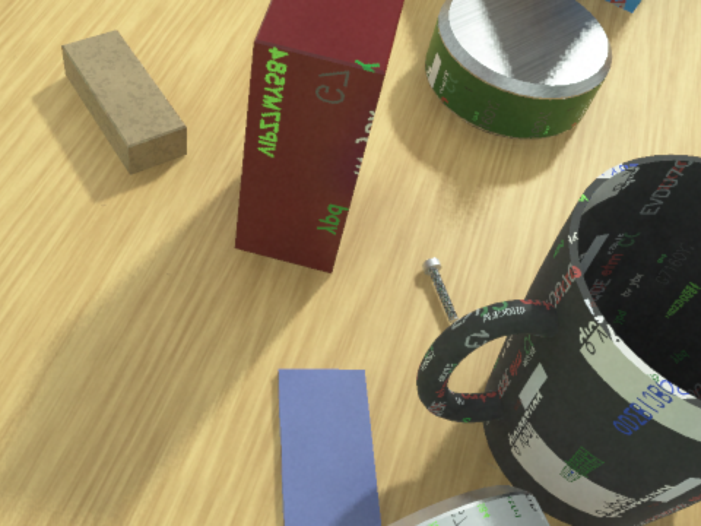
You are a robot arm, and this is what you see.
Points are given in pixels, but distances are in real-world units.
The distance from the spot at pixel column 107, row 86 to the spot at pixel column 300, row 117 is 12.4 cm.
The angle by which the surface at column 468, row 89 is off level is 90°.
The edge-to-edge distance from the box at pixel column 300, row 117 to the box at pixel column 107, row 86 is 3.4 cm.
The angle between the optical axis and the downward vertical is 37°.
